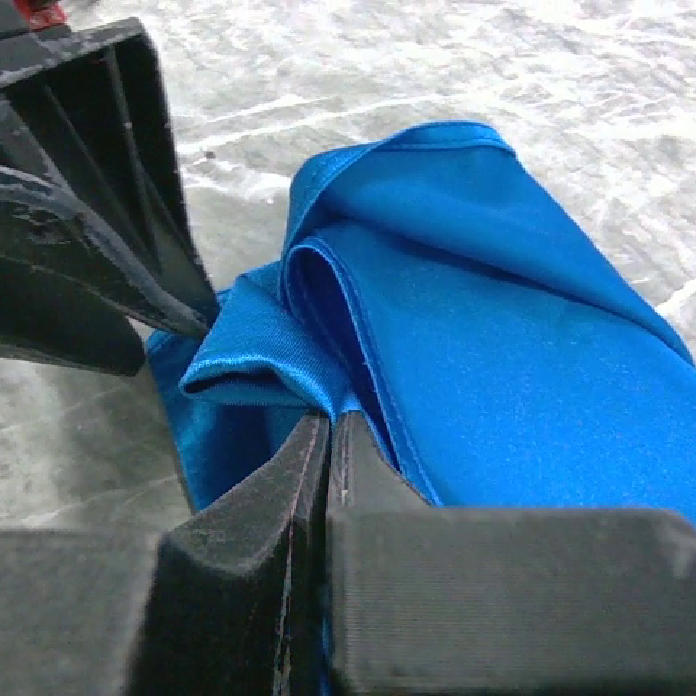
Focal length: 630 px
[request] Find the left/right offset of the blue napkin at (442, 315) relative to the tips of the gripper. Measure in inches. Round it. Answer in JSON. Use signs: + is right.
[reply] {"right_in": 1}
